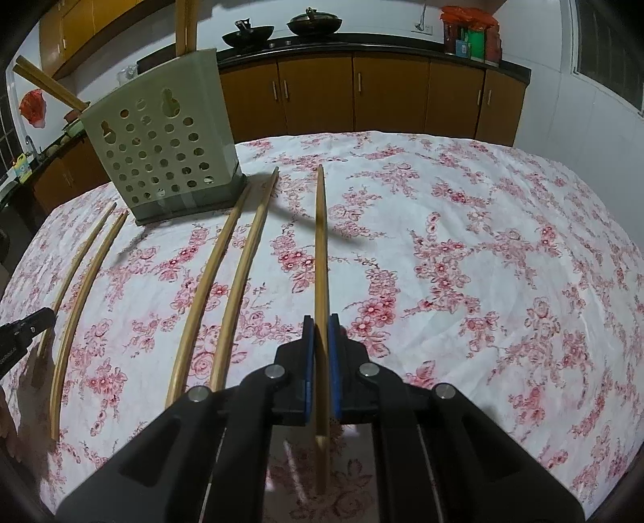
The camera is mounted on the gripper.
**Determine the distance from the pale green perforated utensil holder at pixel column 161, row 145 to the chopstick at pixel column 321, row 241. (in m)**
0.157 m

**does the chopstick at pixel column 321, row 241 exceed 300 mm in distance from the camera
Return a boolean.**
False

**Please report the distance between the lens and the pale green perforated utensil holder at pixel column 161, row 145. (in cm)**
15.7 cm

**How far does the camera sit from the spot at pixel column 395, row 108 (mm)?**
1126 mm

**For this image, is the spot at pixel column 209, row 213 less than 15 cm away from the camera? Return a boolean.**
False

